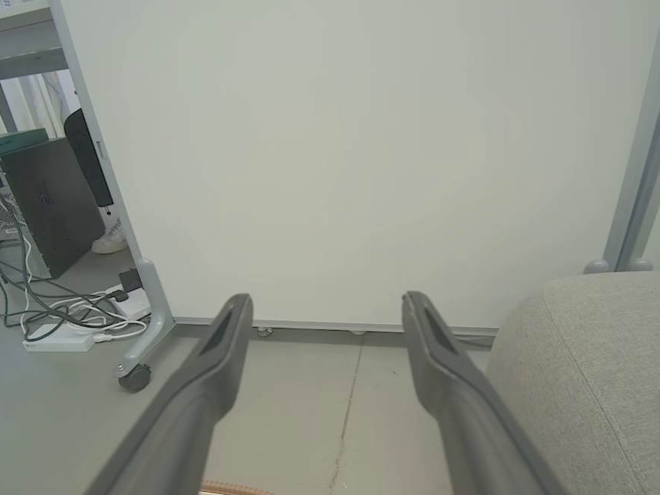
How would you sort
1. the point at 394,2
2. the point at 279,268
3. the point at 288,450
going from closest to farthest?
1. the point at 394,2
2. the point at 288,450
3. the point at 279,268

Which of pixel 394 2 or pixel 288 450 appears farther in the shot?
pixel 288 450

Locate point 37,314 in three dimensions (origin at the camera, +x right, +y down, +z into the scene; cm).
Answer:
(-88.0, 20.2, 108.1)

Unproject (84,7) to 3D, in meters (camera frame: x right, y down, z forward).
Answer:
(-0.417, -0.408, 0.597)

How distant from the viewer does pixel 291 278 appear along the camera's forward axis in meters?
0.791

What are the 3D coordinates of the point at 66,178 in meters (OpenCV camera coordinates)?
(-1.066, -0.280, 1.452)

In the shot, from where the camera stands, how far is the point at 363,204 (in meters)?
0.690

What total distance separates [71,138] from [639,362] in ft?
5.438

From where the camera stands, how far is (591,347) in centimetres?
32.6

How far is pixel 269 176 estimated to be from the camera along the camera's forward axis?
69.2 cm

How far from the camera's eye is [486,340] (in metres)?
0.810

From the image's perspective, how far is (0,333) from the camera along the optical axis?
1018 millimetres

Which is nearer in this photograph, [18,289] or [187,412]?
[187,412]

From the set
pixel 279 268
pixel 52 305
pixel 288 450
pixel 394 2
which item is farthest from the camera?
pixel 52 305

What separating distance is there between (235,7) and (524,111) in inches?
19.01

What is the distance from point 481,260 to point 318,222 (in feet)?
1.040

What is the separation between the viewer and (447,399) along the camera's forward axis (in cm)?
7.7

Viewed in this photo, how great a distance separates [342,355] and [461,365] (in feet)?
2.587

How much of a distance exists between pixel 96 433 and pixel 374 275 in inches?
24.14

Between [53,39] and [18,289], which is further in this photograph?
[18,289]

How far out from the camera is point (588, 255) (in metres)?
0.670

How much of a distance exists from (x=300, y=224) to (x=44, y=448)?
63.3cm

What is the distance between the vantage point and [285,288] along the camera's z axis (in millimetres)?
806
